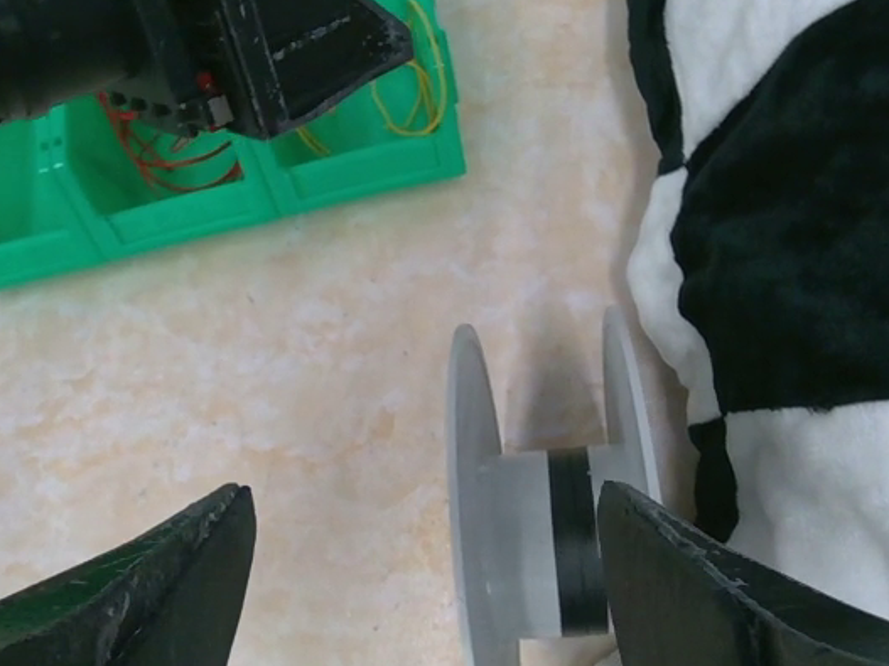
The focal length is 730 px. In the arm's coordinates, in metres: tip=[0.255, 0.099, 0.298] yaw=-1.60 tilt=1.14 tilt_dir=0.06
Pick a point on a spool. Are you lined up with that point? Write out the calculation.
Spool: at (530, 592)
Going straight down, the gripper lands at: (497, 539)
Gap right in the picture ~ 0.013 m
Gap up in the picture ~ -0.020 m
Picture right, in the arm's axes = (cos(yaw), sin(yaw)) = (cos(-1.60), sin(-1.60)) = (-0.029, -1.000)
Picture up, in the arm's axes = (-sin(yaw), cos(yaw)) = (1.000, -0.029)
Move = gap right * picture right + gap up * picture up = 0.013 * (-0.029, -1.000) + (-0.020) * (1.000, -0.029) = (-0.020, -0.012) m
New position = tip + move = (0.255, 0.099) + (-0.020, -0.012) = (0.235, 0.087) m
Distance to move = sqrt((-0.020)**2 + (-0.012)**2) = 0.023 m
Lined up (within 0.02 m)? 0.023 >= 0.02, so no
